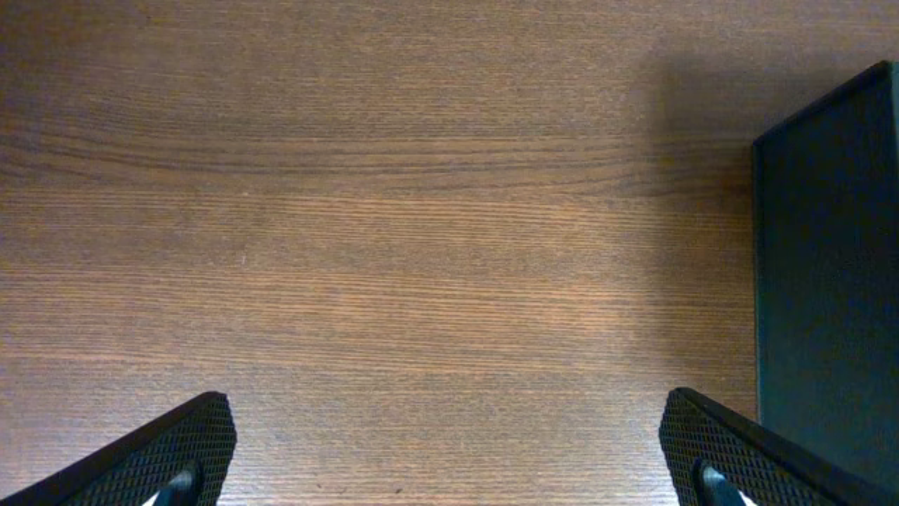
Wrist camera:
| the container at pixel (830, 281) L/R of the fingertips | Right. |
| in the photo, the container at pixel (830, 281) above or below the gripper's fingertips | Above. |
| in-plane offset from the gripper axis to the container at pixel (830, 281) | Right: 6.7 in, down: 1.1 in. |
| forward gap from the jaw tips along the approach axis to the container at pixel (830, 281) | 4.2 in. |
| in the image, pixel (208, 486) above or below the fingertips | Below. |
